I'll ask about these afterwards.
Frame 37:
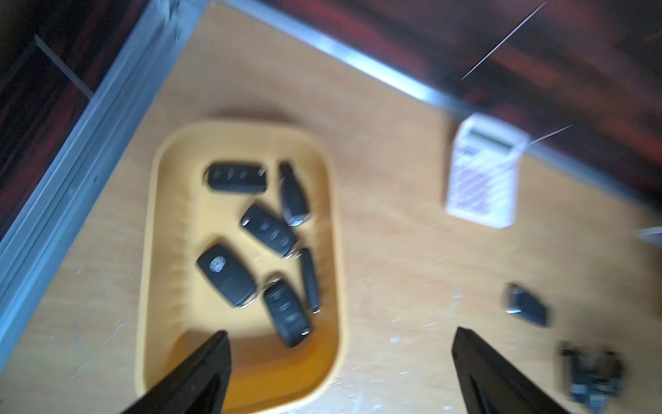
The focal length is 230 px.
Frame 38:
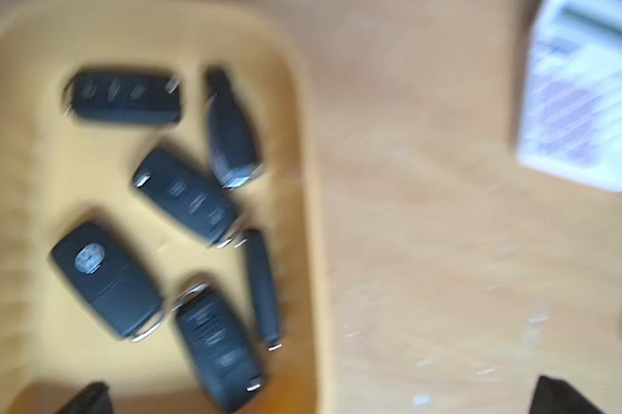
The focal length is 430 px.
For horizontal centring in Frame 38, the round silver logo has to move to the right.
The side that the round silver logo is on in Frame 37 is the left.
